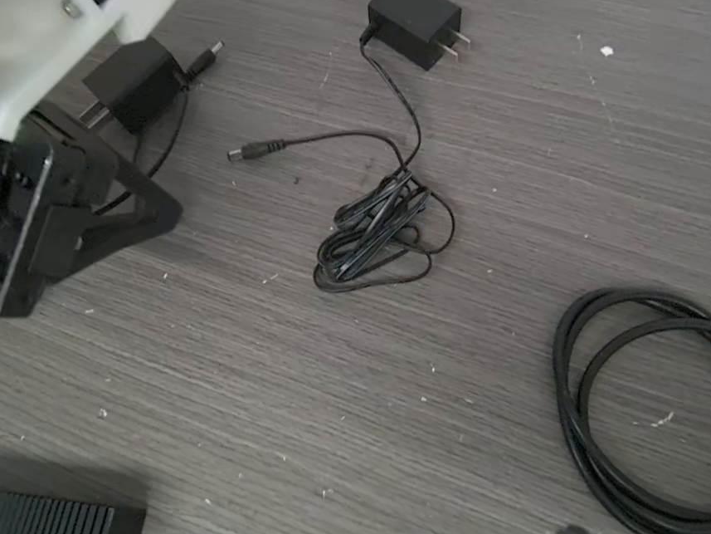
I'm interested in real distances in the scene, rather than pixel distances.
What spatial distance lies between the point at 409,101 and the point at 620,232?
0.474 ft

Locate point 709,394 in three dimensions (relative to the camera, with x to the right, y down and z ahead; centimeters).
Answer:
(16.8, 5.6, 26.0)

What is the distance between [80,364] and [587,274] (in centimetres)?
26.9

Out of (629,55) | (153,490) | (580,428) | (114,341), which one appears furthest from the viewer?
(629,55)

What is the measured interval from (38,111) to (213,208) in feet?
0.36

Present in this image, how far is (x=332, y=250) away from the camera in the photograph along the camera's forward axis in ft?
0.99

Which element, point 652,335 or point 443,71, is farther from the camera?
point 443,71

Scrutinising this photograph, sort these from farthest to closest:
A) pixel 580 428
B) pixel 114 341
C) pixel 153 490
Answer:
pixel 114 341 > pixel 153 490 > pixel 580 428

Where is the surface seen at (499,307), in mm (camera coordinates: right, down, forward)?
(75, 19, 288)

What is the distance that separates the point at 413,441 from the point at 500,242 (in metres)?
0.11

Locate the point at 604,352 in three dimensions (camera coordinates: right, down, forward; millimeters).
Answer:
(120, 38, 264)

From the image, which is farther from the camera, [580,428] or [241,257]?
[241,257]

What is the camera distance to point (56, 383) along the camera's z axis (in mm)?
299

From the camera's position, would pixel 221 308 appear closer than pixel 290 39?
Yes

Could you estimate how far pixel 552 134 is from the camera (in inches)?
12.82

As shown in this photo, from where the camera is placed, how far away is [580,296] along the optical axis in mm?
286

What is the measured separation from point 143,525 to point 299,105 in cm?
23.1

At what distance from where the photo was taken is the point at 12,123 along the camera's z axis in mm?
210

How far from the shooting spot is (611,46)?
347 mm

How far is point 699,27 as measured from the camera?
0.35 m

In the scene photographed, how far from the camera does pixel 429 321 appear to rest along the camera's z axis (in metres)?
0.29

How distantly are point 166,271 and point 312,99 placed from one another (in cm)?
13.3

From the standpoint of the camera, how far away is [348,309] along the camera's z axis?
11.67 inches
